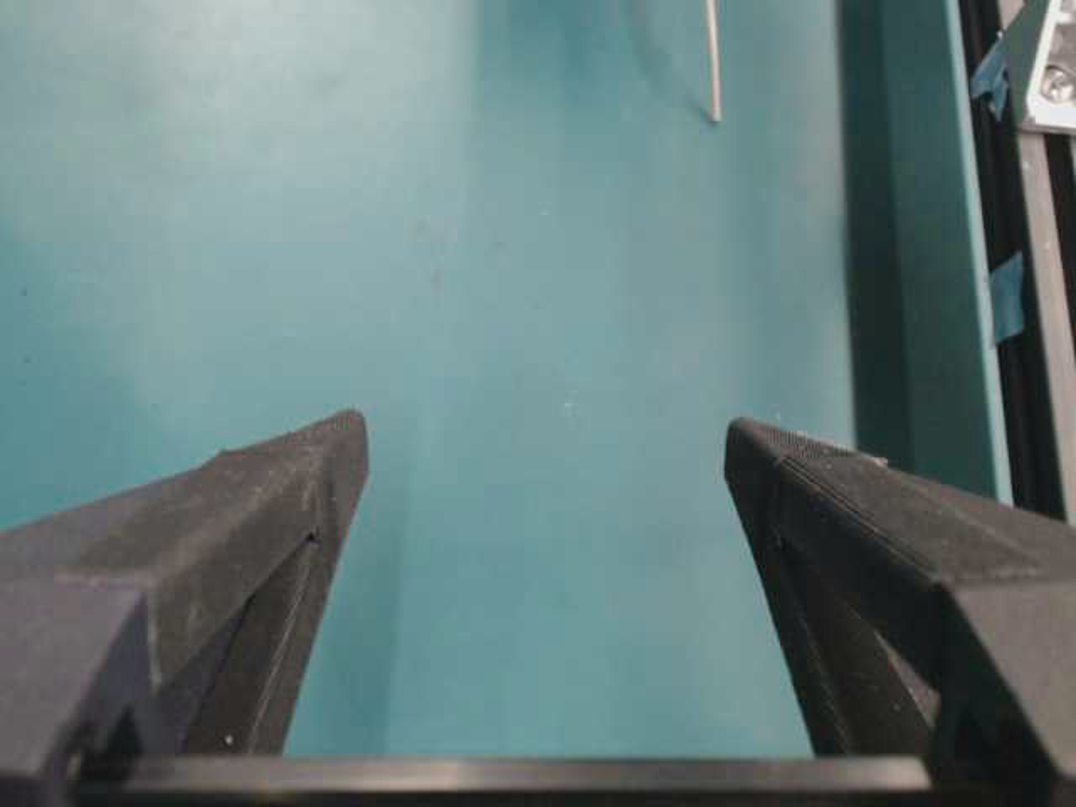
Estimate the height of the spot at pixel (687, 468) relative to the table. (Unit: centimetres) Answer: Relative to the table, the height of the spot at pixel (687, 468) is 0.0 cm.
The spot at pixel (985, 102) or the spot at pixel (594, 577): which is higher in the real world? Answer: Of the spot at pixel (985, 102) and the spot at pixel (594, 577), the spot at pixel (985, 102) is higher.
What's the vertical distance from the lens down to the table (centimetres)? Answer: The camera is 22.8 cm above the table.
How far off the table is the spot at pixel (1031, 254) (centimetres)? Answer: The spot at pixel (1031, 254) is 3.6 cm above the table.
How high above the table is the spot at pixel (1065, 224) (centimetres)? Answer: Measured up from the table, the spot at pixel (1065, 224) is at 3.4 cm.
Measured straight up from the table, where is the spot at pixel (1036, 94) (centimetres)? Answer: The spot at pixel (1036, 94) is 4.1 cm above the table.
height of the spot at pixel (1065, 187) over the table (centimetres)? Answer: The spot at pixel (1065, 187) is 3.4 cm above the table.
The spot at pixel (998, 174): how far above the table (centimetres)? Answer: The spot at pixel (998, 174) is 2.7 cm above the table.
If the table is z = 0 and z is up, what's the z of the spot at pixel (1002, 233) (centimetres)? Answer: Relative to the table, the height of the spot at pixel (1002, 233) is 2.6 cm.
